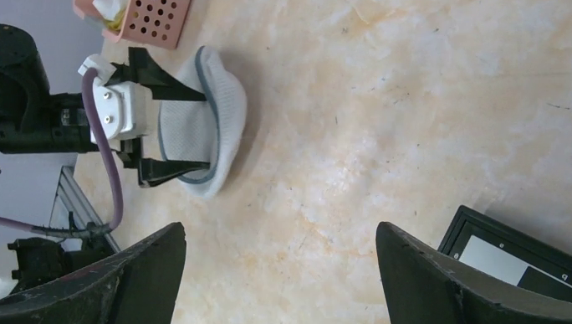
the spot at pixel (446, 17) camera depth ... 11.1 in.
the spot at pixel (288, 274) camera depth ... 14.5 in.
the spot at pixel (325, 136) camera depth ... 13.8 in.
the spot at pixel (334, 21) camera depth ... 13.9 in.
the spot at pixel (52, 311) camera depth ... 2.5 in.
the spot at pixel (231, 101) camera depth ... 15.6 in.
